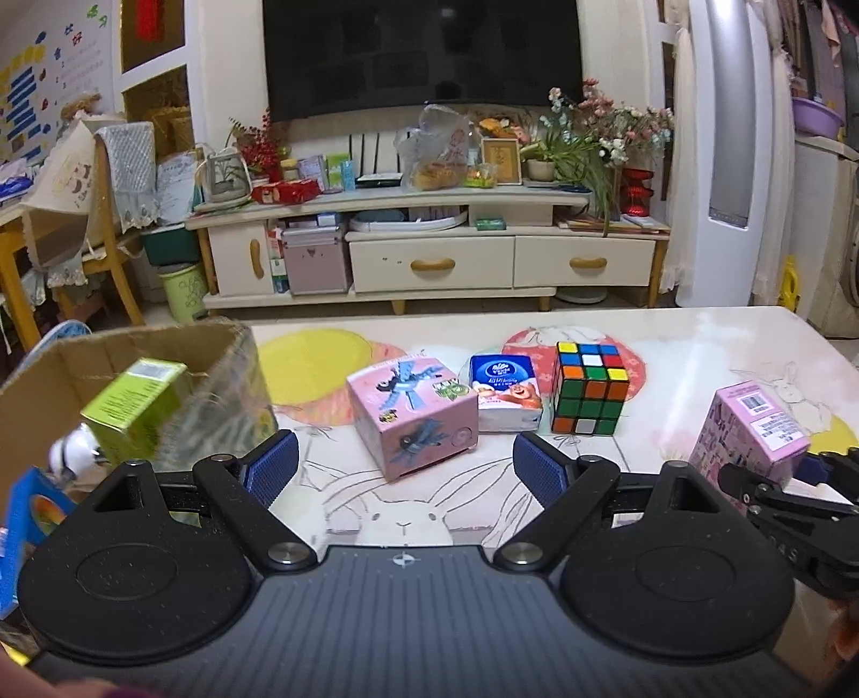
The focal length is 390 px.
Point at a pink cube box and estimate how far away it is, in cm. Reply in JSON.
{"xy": [413, 417], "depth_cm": 21.5}
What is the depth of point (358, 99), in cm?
114.3
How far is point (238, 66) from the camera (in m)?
1.085
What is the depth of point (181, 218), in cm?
123.5
